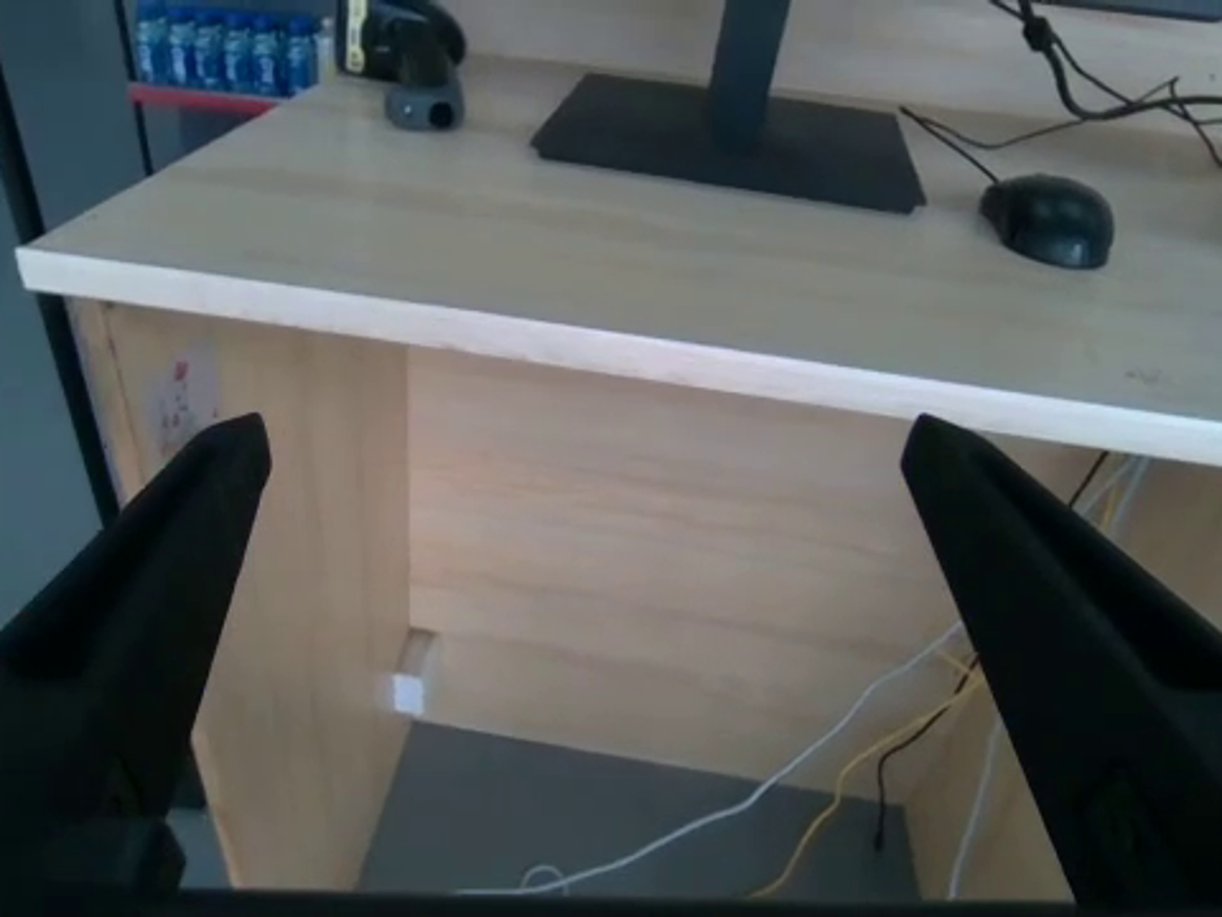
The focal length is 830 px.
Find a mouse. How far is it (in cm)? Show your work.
Pixel: (1050, 215)
Edges: (980, 202), (1114, 235)
Span in the image = √((1114 − 980)² + (235 − 202)²) = 138 px
Actual span ≈ 6.9 cm
Depth = focal length × actual span / span in the image = 830 × 6.9 / 138 = 41.5 cm
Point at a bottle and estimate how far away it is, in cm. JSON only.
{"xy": [268, 49], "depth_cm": 132.3}
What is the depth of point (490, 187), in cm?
42.7
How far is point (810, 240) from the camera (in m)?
0.41
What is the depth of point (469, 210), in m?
0.40
